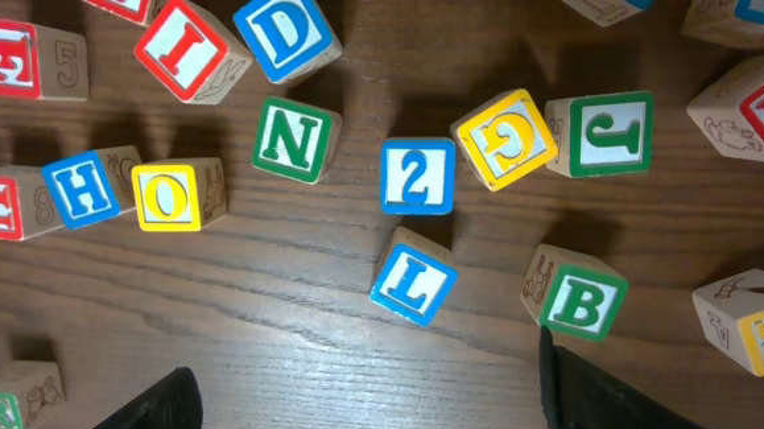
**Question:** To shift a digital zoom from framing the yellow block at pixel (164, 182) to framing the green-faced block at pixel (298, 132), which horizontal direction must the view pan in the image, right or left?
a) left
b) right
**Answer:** b

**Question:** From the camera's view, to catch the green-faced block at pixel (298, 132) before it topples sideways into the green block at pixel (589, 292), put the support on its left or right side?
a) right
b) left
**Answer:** a

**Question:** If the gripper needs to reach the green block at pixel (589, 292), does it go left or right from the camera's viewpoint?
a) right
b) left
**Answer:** a

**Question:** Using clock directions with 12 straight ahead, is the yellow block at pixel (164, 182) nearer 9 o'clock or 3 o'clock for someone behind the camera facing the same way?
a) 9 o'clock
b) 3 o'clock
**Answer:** a

